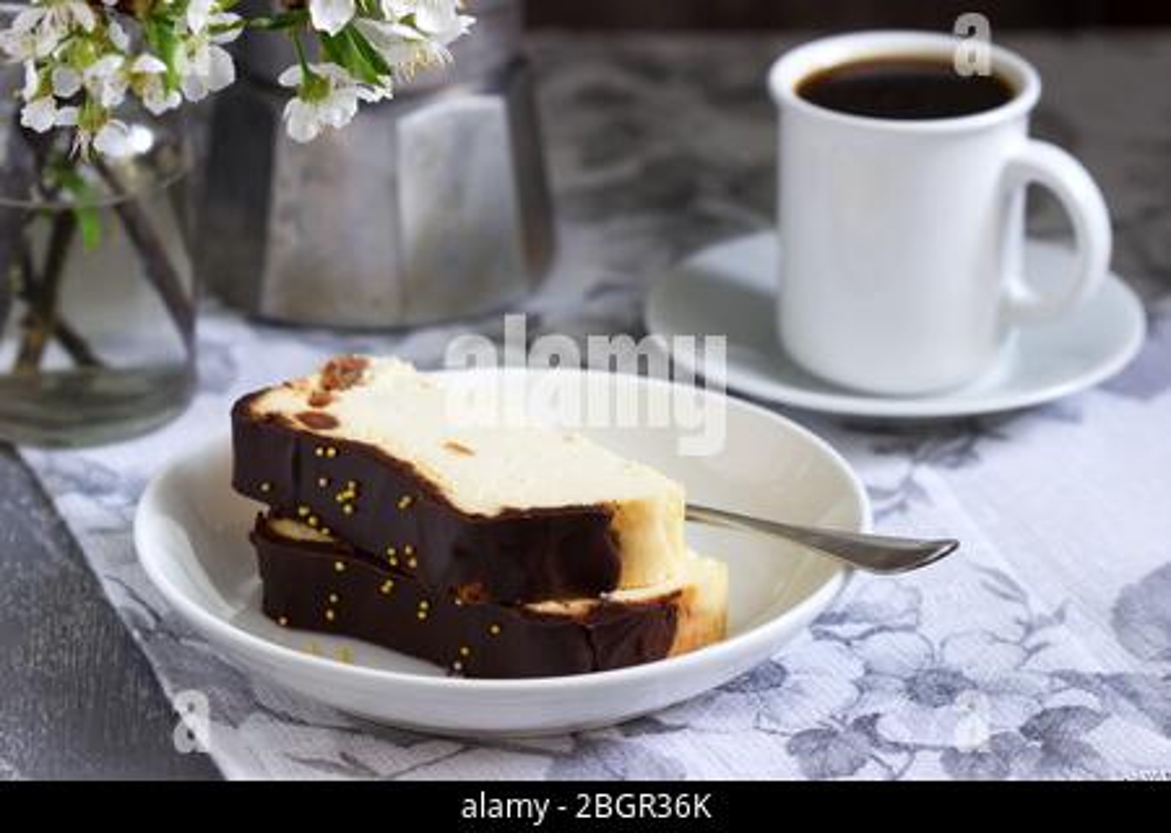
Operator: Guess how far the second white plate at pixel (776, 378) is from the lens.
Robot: 963 millimetres.
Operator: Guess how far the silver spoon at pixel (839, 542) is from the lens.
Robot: 827 millimetres.
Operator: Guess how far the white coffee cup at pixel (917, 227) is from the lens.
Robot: 929 millimetres.
